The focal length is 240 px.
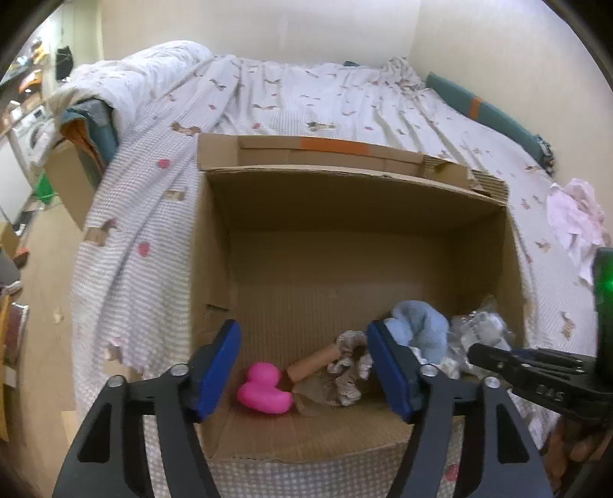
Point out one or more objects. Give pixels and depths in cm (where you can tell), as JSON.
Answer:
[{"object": "open cardboard box", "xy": [345, 253], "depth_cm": 24.6}, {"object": "cardboard tube", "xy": [312, 366], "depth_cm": 20.4}, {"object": "pink rubber duck", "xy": [264, 393], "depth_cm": 16.9}, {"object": "light blue plush", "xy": [422, 326], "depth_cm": 19.3}, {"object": "checked bedspread", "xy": [127, 249], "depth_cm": 25.6}, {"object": "teal bolster", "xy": [487, 111]}]

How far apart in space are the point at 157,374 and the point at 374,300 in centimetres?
24.0

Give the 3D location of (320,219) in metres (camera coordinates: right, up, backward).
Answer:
(0.016, 0.039, -0.220)

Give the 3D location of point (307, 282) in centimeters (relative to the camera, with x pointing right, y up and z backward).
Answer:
(0.3, -2.1, -23.4)

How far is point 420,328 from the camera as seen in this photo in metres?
0.194

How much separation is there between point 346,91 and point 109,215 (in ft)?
3.245

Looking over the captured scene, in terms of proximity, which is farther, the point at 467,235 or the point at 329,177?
the point at 467,235

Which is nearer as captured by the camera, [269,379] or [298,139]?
[269,379]

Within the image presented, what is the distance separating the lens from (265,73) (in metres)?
0.733

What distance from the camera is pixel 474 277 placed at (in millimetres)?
230

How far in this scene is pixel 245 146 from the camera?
0.289 meters

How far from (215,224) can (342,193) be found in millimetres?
98

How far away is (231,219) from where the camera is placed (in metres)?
0.204

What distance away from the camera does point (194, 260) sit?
0.401 ft

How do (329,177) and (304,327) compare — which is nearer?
(329,177)

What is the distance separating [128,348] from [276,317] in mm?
171

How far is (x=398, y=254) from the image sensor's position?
25.5 cm

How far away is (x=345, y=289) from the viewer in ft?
0.777
